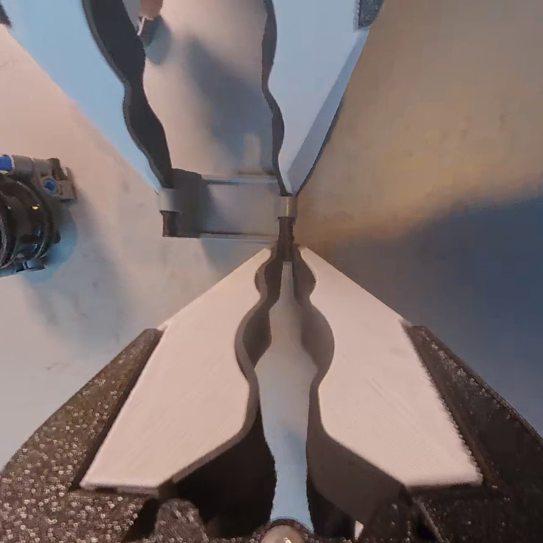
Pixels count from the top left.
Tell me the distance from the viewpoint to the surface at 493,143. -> 5.6 inches
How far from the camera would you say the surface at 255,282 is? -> 4.5 inches
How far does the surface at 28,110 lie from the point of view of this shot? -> 6.7 inches
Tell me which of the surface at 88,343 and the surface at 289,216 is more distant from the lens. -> the surface at 88,343
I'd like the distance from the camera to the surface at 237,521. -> 6.4 inches
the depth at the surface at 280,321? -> 6.3 inches
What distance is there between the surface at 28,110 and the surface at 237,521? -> 7.2 inches
